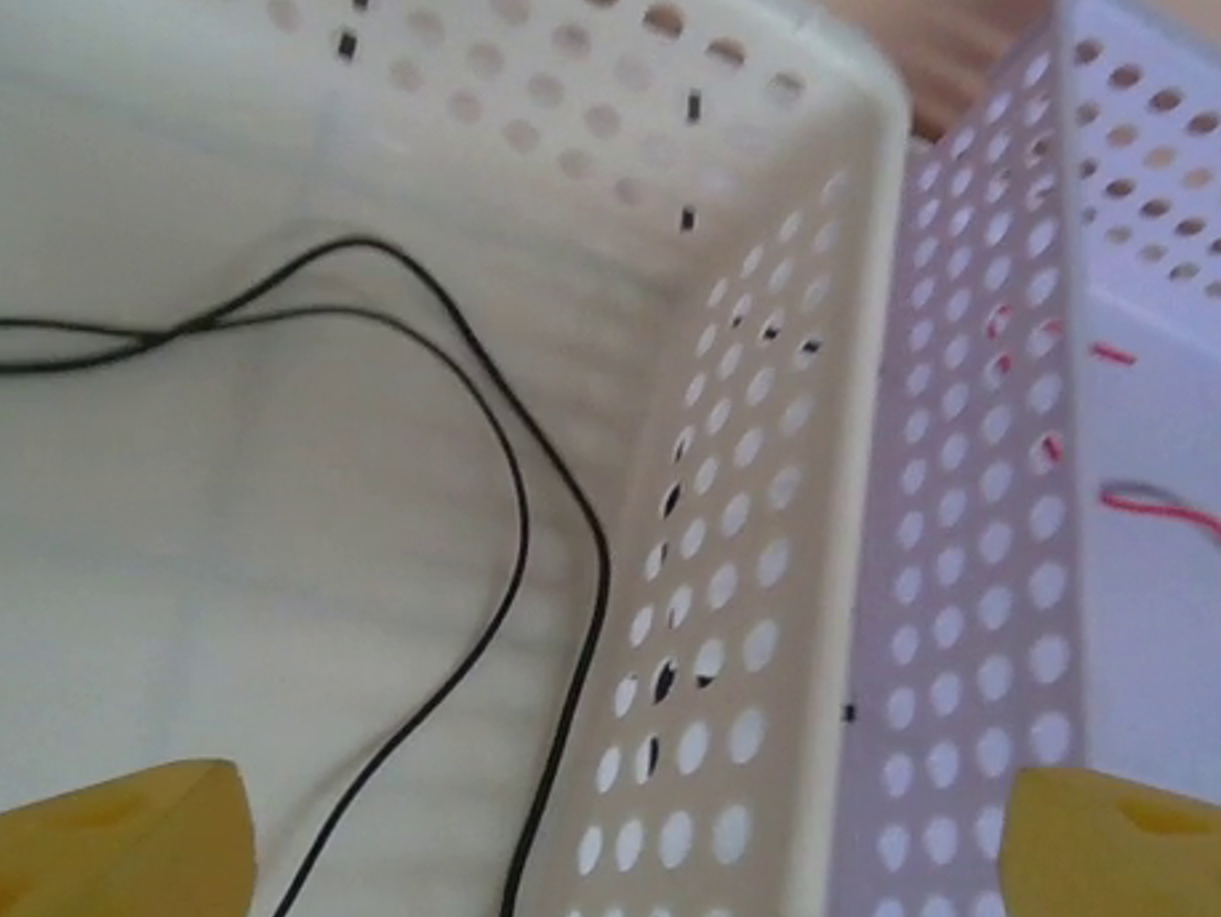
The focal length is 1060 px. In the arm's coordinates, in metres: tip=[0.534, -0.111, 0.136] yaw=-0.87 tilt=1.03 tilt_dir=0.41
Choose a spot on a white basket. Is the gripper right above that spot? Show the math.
White basket: at (233, 547)
Where the gripper would land: (337, 911)
Error right in the picture ≈ -0.028 m
Error up in the picture ≈ 0.063 m
Picture right, in the arm's axes = (cos(yaw), sin(yaw)) = (cos(-0.87), sin(-0.87)) = (0.645, -0.764)
Picture up, in the arm's axes = (-sin(yaw), cos(yaw)) = (0.764, 0.645)
Move = error right * picture right + error up * picture up = -0.028 * (0.645, -0.764) + 0.063 * (0.764, 0.645) = (0.030, 0.062) m
New position = tip + move = (0.534, -0.111) + (0.030, 0.062) = (0.564, -0.049) m
Distance to move = sqrt(0.030^2 + 0.062^2) = 0.069 m
Lined up (within 0.02 m)? 0.069 >= 0.02, so no
